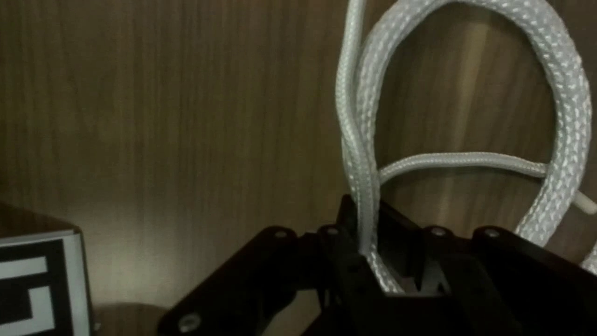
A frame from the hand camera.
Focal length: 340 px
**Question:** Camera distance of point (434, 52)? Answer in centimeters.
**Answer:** around 16.6 centimeters

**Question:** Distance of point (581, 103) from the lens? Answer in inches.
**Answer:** around 6.4 inches

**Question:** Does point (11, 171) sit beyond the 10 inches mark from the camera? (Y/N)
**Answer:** N

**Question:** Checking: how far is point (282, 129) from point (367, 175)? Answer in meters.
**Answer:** around 0.050 meters

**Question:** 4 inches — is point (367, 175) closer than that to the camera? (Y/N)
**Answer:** N

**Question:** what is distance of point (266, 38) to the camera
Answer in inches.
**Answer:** around 6.5 inches

